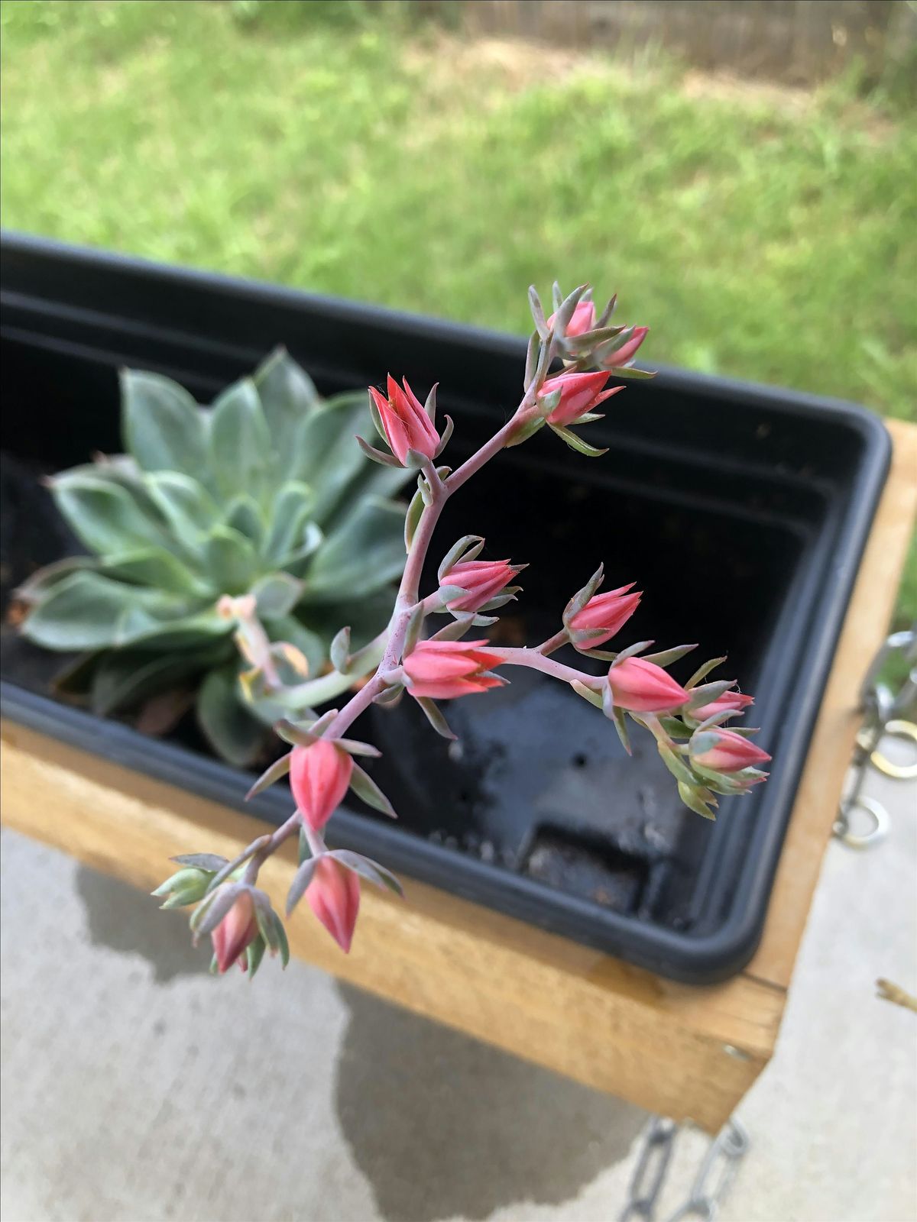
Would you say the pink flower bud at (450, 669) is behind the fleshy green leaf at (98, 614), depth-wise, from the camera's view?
No

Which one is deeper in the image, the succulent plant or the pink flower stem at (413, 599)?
The succulent plant

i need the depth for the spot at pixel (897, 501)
Approximately 410 millimeters

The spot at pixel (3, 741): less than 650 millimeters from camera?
Yes

